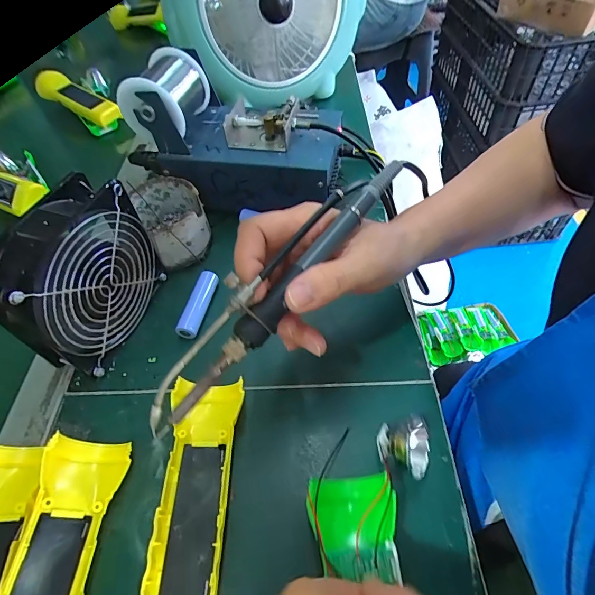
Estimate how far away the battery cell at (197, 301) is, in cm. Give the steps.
Endpoints: (211, 271), (183, 338)
Physical size ~ 6.6 cm
Apparent size = sqrt((211 - 183)**2 + (338 - 271)**2) = 73 px
Focal length ~ 370 px
Distance from the camera = focal length * physical size / apparent size = 370 * 6.6 / 73 = 33.5 cm
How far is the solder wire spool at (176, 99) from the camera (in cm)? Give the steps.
Endpoints: (131, 129), (200, 65)
Physical size ~ 9.3 cm
Apparent size = sqrt((200 - 131)**2 + (129 - 65)**2) = 94 px
Distance from the camera = focal length * physical size / apparent size = 370 * 9.3 / 94 = 36.6 cm
